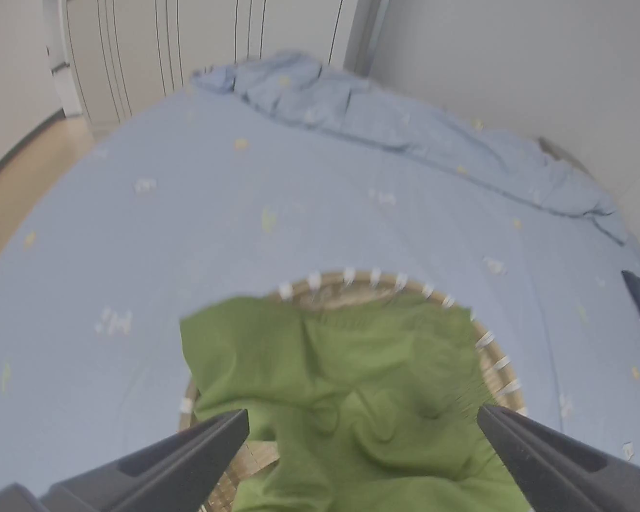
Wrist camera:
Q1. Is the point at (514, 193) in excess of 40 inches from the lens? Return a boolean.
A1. False

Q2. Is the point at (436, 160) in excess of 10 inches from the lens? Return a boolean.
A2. True

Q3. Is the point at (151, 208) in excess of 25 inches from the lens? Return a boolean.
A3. False

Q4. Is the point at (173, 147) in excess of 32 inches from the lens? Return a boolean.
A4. False

